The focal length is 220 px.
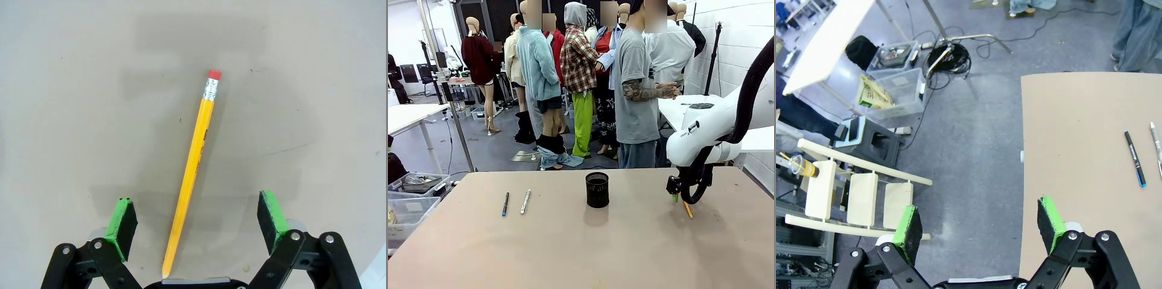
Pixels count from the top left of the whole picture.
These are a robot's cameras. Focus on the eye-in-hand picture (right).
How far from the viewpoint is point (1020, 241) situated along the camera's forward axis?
119.5 cm

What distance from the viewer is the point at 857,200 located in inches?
44.95

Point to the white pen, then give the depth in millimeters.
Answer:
[1156, 145], 369 millimeters

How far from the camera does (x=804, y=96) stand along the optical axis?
273.2 cm

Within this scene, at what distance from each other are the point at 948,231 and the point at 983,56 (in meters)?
1.426

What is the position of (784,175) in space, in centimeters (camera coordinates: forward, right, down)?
(155.3, -176.9, 27.3)

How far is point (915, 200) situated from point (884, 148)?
510 millimetres

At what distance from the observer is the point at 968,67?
1783mm

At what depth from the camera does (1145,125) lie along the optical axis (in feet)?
1.295

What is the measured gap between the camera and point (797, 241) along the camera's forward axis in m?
1.265

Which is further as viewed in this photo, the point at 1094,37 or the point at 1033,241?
the point at 1094,37

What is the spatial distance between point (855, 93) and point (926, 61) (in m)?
0.929

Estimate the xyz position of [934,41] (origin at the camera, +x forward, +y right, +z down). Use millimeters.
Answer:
(2106, -355, -1120)

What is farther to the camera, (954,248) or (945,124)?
(945,124)

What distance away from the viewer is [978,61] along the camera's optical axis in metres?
1.784

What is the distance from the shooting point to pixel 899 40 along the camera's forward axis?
2343 millimetres

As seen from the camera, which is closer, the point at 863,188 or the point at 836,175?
the point at 863,188

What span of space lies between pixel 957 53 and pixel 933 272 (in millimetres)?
1789
